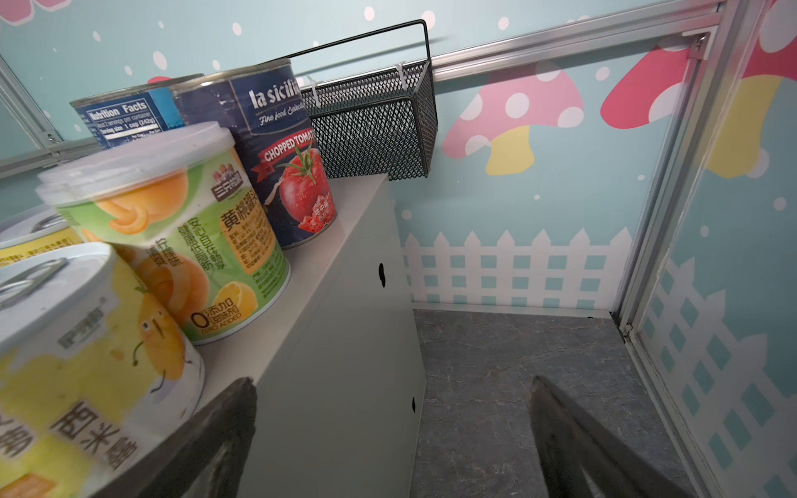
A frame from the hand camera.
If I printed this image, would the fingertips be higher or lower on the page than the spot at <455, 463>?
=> The fingertips are higher in the image.
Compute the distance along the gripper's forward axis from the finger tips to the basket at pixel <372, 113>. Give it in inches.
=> Still 9.5 in.
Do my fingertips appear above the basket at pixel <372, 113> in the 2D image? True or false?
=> False.
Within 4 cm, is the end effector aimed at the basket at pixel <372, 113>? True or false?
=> false
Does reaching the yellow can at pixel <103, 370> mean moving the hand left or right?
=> From what I can see, left.
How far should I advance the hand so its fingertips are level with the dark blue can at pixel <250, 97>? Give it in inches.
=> The dark blue can at pixel <250, 97> is 4.5 in ahead.
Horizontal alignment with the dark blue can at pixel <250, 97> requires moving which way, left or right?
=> I'd say left.
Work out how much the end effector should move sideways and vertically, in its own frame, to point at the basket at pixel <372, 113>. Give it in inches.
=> In the tool frame, pointing the fingers straight at the basket at pixel <372, 113> calls for a shift of 0.6 in to the left and 2.6 in up.
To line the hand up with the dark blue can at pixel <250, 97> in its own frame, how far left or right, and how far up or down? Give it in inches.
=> The in-plane displacement from the gripper axis to the dark blue can at pixel <250, 97> amounts to 3.1 in to the left and 3.3 in up.
